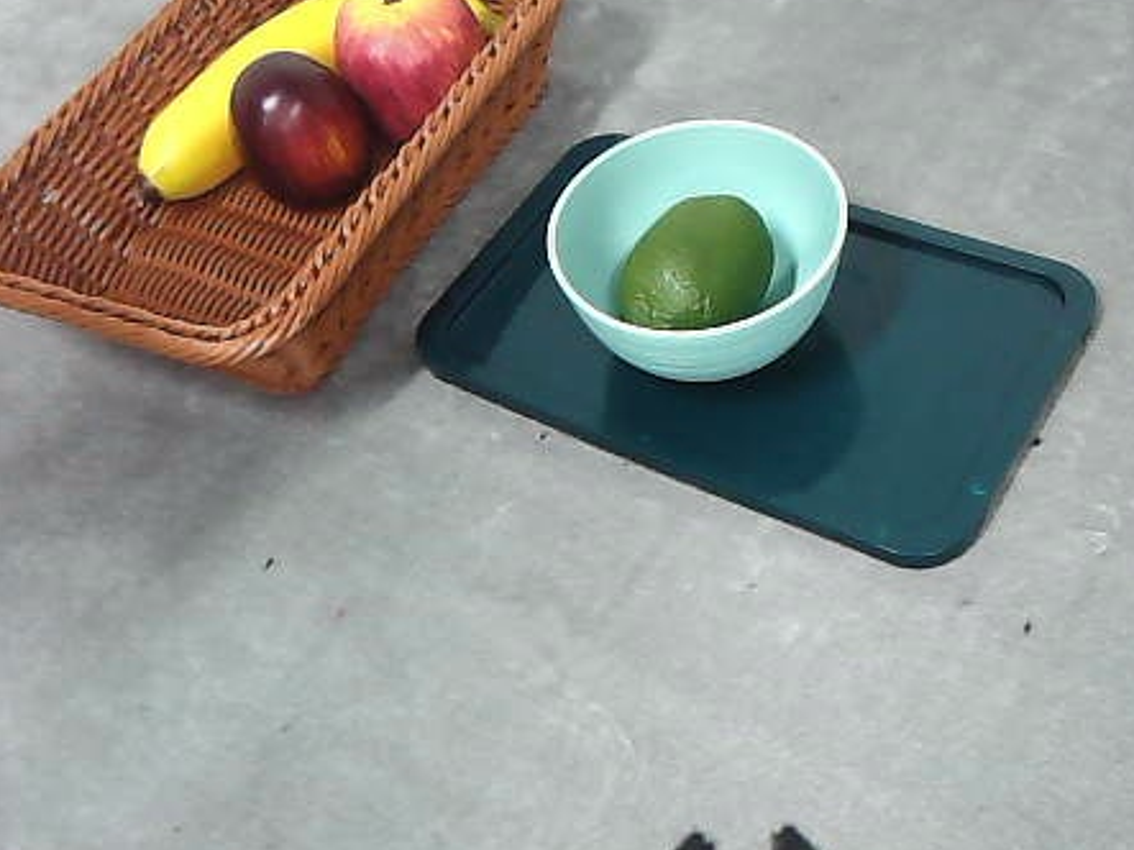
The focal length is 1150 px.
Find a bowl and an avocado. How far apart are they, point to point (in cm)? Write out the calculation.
Bowl: at (784, 180), depth ≈ 48.4 cm
Avocado: at (694, 262), depth ≈ 45.9 cm
Gap in the image plane ≈ 5.5 cm
Depth gap = 48.4 - 45.9 = 2.5 cm
Total distance = √(gap in the image plane² + depth gap²) = √(5.5² + 2.5²) = 6.0 cm
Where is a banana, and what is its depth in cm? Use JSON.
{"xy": [218, 119], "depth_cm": 54.1}
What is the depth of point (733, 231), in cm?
46.9
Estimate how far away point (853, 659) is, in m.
0.419
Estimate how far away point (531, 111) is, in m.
0.599
